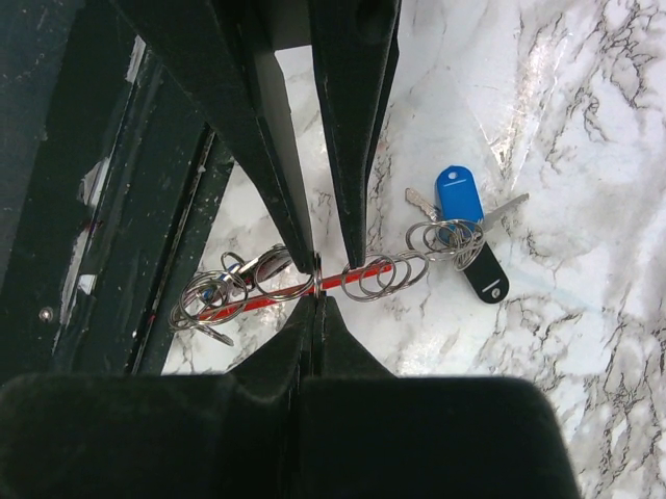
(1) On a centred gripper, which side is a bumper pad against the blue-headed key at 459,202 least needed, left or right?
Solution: left
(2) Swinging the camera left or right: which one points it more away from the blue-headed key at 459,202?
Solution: left
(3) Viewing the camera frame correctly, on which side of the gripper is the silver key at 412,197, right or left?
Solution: right
